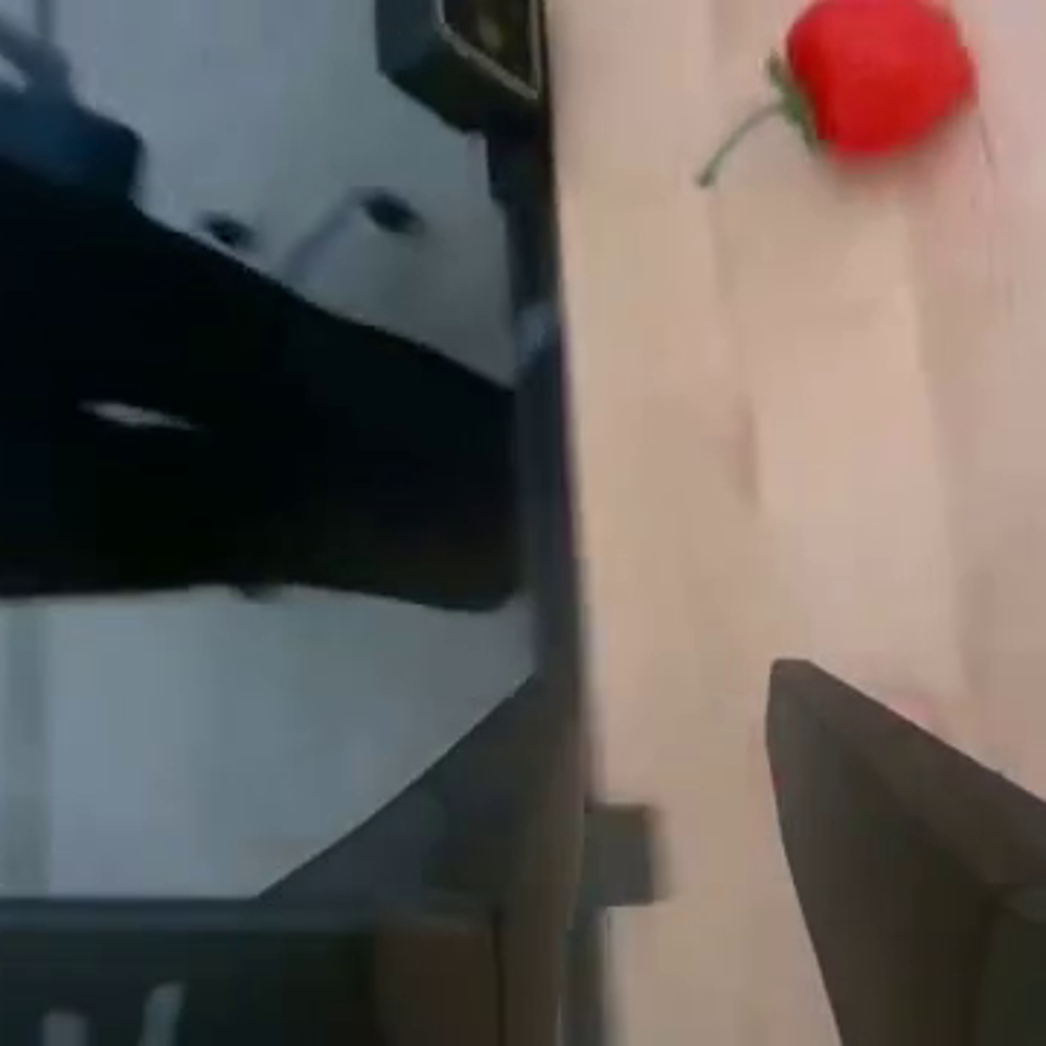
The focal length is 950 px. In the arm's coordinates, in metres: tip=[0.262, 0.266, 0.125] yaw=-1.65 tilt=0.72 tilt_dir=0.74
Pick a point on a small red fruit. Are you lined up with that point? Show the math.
Small red fruit: at (876, 76)
Spot straight below the gripper: (956, 661)
Offset right in the image: about -0.006 m
Offset up in the image: about 0.134 m
Image right, in the arm's axes = (cos(yaw), sin(yaw)) = (cos(-1.65), sin(-1.65)) = (-0.079, -0.997)
Image up, in the arm's axes = (-sin(yaw), cos(yaw)) = (0.997, -0.079)
Move = offset right * image right + offset up * image up = -0.006 * (-0.079, -0.997) + 0.134 * (0.997, -0.079) = (0.134, -0.005) m
Target = tip + move = (0.262, 0.266) + (0.134, -0.005) = (0.396, 0.261) m
Distance to move = sqrt(0.134^2 + (-0.005)^2) = 0.134 m
Lined up (within 0.02 m)? 0.134 >= 0.02, so no
